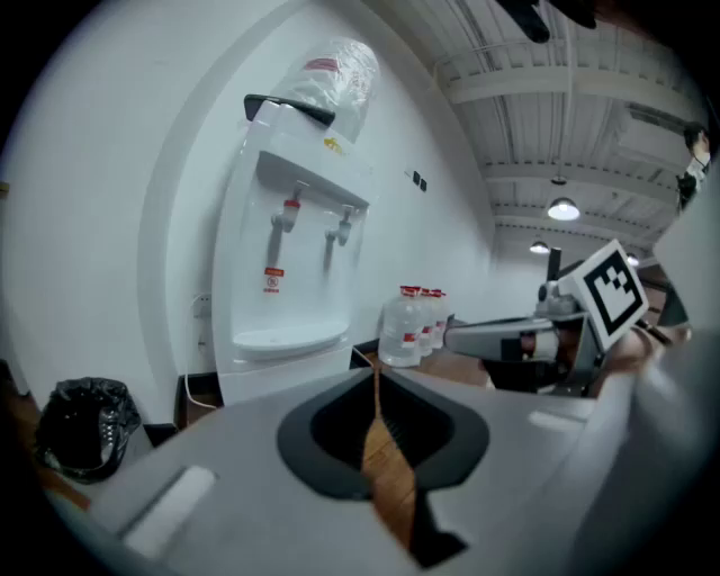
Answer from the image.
Camera distance of the surface at (421,158)?
Looks like 117.5 centimetres.
At what distance from the camera does the dispenser appear?
29.9 centimetres.
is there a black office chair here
No.
What distance is the surface at (365,219) from the camera at?
It's roughly 36.3 centimetres from the lens.
